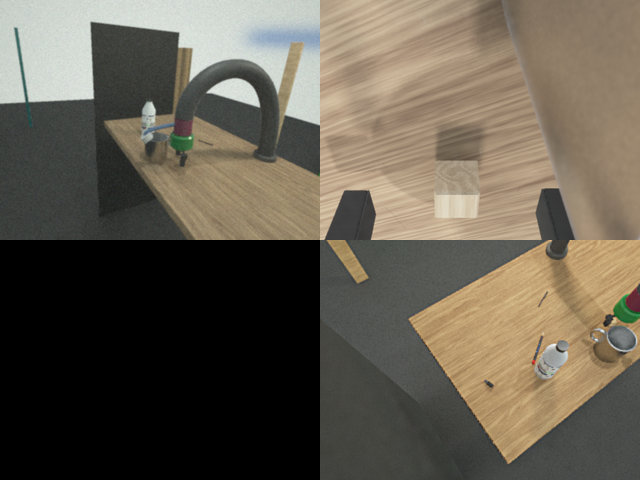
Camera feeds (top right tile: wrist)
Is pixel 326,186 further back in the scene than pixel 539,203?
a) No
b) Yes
b
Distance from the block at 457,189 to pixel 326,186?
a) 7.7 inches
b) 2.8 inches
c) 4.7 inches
b
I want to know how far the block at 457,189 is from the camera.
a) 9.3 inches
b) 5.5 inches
b
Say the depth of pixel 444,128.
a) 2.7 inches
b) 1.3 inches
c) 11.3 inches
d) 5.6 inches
d
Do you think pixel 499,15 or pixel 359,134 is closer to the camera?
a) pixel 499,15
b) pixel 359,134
a
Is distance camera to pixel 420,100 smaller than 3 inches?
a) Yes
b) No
b
